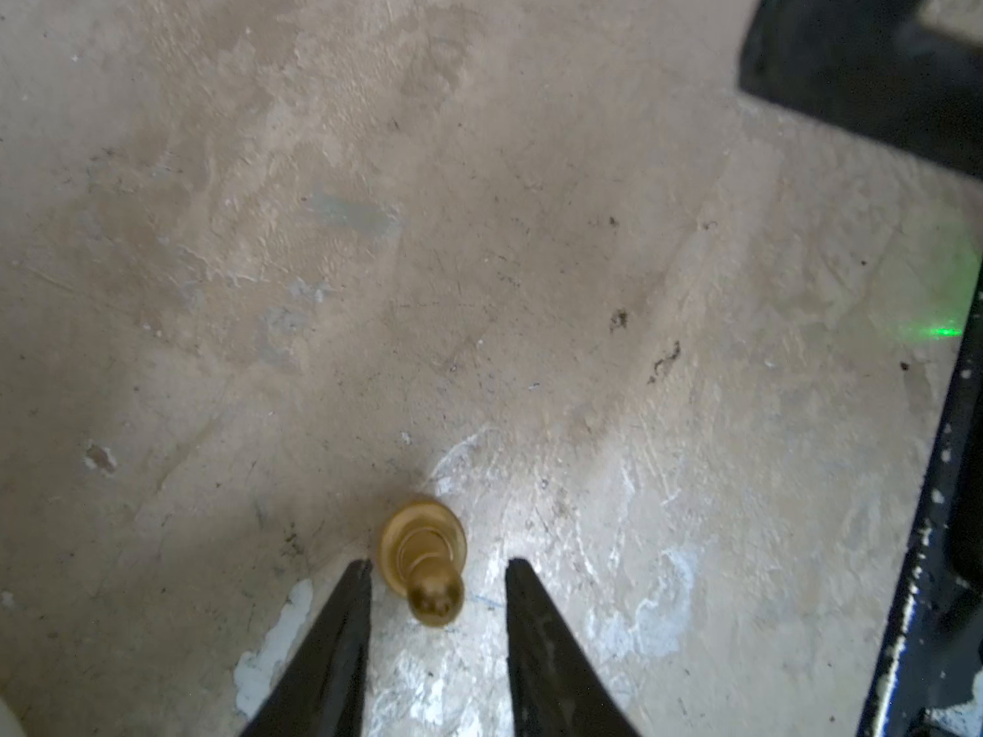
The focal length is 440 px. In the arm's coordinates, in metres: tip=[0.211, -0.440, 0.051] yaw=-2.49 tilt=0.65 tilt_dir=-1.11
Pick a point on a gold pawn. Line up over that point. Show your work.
Gold pawn: at (423, 546)
Spot straight below the gripper: (443, 585)
Gap right in the picture ≈ -0.003 m
Gap up in the picture ≈ 0.003 m
Picture right, in the arm's axes = (cos(yaw), sin(yaw)) = (cos(-2.49), sin(-2.49)) = (-0.795, -0.606)
Picture up, in the arm's axes = (-sin(yaw), cos(yaw)) = (0.606, -0.795)
Move = gap right · picture right + gap up · picture up = -0.003 · (-0.795, -0.606) + 0.003 · (0.606, -0.795) = (0.004, -0.001) m
Goal = tip + move = (0.211, -0.440) + (0.004, -0.001) = (0.215, -0.441) m
Length of the move = √(0.004² + (-0.001)²) = 0.004 m
Lined up already (within 0.02 m)? 0.004 < 0.02, so yes
